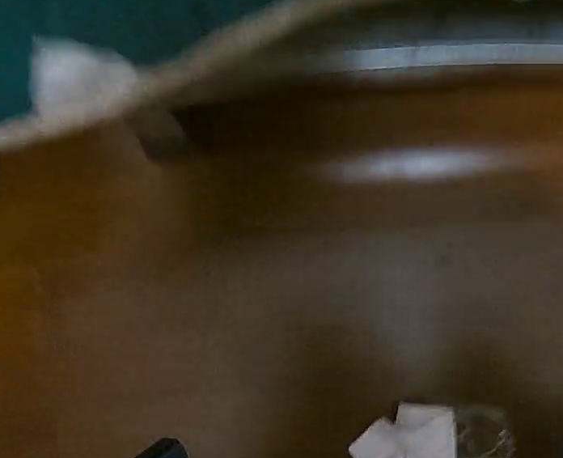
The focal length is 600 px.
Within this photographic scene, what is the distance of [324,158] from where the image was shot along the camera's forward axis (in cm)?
37.7

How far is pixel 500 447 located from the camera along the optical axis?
33.8 cm

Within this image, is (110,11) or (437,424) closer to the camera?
(110,11)

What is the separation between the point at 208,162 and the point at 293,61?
12.5 cm

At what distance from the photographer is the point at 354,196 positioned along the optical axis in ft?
1.222

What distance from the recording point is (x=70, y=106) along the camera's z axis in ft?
0.531

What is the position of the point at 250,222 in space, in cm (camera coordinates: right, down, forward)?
(-1.9, -0.4, 37.5)

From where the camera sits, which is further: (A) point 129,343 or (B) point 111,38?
(A) point 129,343

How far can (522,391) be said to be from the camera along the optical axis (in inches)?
13.55

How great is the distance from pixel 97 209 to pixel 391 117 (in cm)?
19.7

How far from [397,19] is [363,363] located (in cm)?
19.9

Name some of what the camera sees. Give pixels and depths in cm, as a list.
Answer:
- brown wood floor (463, 264): 36.1 cm

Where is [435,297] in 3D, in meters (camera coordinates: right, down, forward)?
(0.093, 0.041, 0.359)

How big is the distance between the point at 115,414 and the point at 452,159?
268 mm

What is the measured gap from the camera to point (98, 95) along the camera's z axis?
16.3 cm

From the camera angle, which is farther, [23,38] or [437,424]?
[437,424]

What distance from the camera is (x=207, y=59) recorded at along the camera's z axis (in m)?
0.174

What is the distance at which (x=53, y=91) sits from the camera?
0.155m
